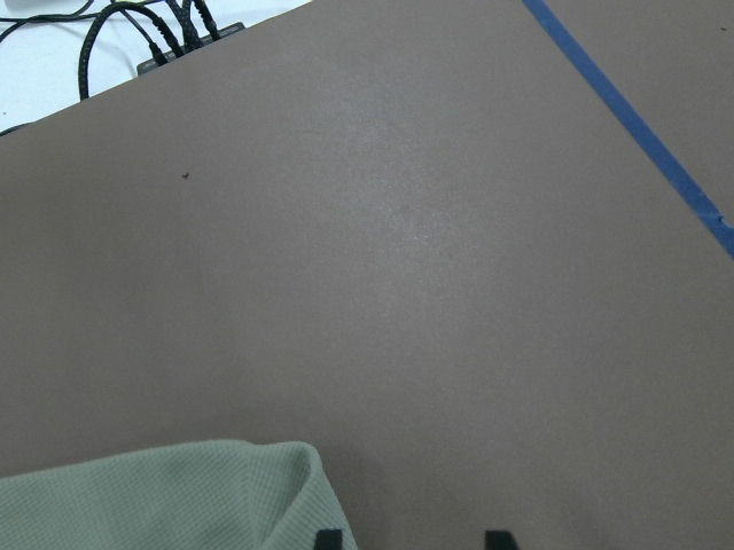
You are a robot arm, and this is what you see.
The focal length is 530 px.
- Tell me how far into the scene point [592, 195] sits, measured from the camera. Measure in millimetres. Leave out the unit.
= 254
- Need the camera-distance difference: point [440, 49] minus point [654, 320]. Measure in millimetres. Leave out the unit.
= 67
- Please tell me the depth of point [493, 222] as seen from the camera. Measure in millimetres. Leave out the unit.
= 253
